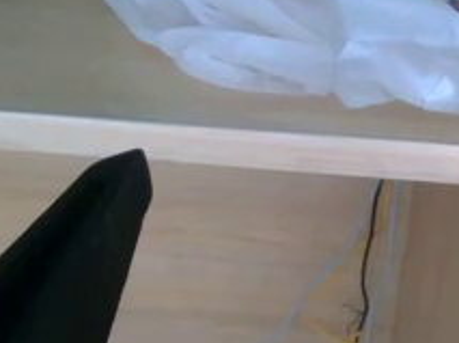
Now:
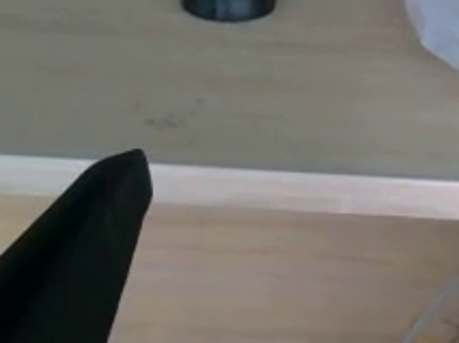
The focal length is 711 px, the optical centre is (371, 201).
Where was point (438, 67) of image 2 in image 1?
[113, 18]
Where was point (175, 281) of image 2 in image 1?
hidden
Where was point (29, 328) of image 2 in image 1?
on the gripper
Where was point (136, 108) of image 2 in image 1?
out of view
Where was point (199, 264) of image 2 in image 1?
hidden
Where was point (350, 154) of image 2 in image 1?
out of view
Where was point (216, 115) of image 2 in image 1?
out of view
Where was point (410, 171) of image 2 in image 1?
out of view
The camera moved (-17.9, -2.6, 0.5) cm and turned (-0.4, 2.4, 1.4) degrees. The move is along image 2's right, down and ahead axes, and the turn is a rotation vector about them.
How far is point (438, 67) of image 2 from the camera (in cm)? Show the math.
In image 1: (113, 18)
Lens distortion: small
Corrected for the turn = (113, 18) rotated by (0.4, -2.4, -1.4) degrees = (74, 16)
Parallax in x = 74 - 438 = -364 px
Pixels from centre = 74 - 371 = -297 px
Depth = (focal length * move right - pixels from centre * move ahead) / parallax = (711 * (-17.9) - (-297) * 0.5) / (-364) = (-12726.9 - (-148.5)) / (-364) = -12578.4 / (-364) = 34.6 cm
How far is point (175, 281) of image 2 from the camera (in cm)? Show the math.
In image 1: hidden, so can't triangulate
Depth by eye: about 91.2 cm
